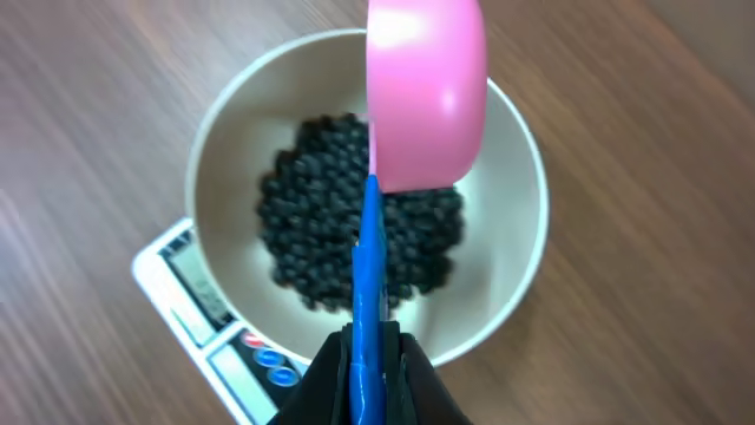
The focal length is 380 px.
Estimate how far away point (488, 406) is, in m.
0.26
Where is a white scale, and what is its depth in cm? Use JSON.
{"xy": [253, 376], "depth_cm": 23.3}
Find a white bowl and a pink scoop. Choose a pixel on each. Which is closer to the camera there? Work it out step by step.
White bowl: at (302, 83), depth ≈ 21.1 cm
Pink scoop: at (426, 33), depth ≈ 10.1 cm
Comparison: 10.1 < 21.1
Closer: pink scoop
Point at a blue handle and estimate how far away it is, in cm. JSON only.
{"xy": [371, 252], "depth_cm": 8.8}
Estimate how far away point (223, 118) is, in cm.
18.5
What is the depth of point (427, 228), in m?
0.23
